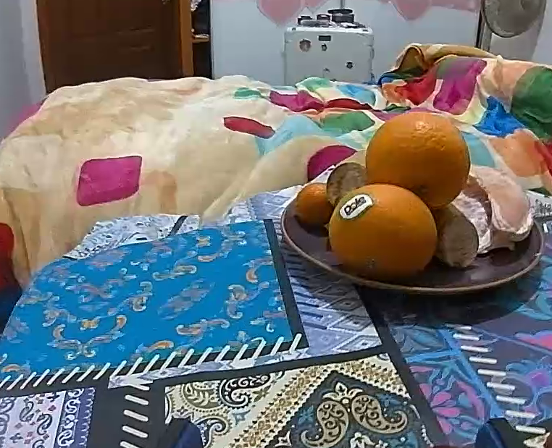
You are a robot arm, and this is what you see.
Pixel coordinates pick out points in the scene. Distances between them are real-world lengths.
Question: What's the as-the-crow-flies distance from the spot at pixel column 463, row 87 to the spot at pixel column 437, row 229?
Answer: 768 mm

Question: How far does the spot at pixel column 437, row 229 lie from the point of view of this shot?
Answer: 272 mm

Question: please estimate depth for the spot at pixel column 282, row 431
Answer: 182 mm

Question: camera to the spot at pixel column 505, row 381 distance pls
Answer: 192 mm

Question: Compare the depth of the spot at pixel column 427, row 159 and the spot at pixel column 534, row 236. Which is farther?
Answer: the spot at pixel column 534, row 236

